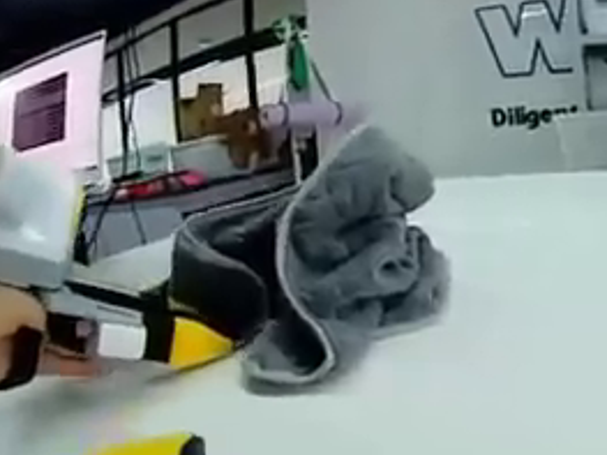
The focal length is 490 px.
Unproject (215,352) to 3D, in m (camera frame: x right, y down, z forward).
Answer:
(-0.065, 0.085, 0.332)

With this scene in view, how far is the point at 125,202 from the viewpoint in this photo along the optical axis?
2.53 metres

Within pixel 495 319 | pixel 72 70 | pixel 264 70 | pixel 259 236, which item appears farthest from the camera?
pixel 264 70

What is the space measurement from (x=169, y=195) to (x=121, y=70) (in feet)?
10.97

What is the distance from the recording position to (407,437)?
203mm

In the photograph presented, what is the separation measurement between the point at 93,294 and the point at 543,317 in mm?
304

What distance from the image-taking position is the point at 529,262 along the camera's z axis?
41.9cm

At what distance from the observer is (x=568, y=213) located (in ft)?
1.93

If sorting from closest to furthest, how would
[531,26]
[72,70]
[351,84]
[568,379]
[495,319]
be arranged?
[568,379], [495,319], [72,70], [531,26], [351,84]

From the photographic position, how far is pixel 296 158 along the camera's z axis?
2.83m

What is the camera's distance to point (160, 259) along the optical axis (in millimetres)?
730

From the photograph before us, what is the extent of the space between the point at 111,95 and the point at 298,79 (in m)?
3.44

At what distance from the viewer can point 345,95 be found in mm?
2963

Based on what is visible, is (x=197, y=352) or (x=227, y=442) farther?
(x=197, y=352)

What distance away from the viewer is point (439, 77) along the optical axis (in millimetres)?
2722

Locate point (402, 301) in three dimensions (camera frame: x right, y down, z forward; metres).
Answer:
(0.067, 0.051, 0.327)

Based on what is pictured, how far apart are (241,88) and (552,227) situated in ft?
12.78

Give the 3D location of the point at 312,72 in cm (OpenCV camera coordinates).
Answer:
(2.0, -86.0, 266.2)

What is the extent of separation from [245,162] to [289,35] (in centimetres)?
82.6

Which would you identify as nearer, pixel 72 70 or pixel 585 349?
pixel 585 349

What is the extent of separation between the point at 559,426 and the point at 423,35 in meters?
2.80

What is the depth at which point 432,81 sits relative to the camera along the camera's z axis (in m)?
2.72

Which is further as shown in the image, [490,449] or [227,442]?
[227,442]
